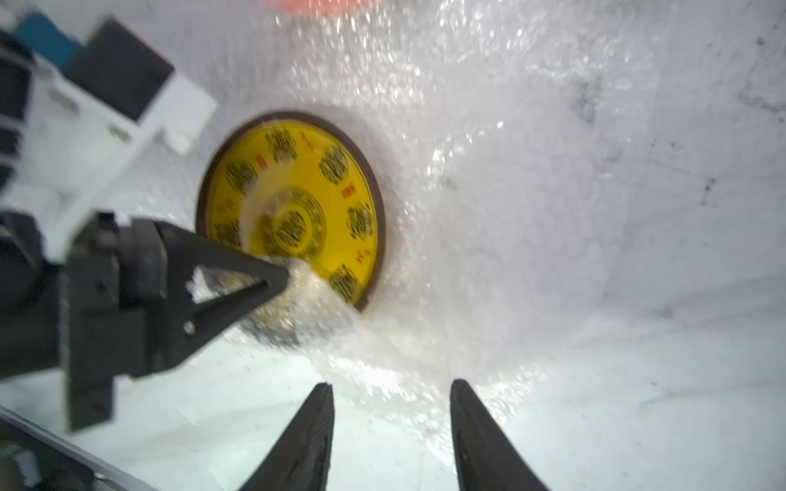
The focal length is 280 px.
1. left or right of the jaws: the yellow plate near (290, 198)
Left.
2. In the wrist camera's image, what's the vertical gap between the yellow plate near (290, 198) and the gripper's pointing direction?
Up by 2.3 cm.
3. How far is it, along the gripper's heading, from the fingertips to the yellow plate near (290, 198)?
13.6 cm.
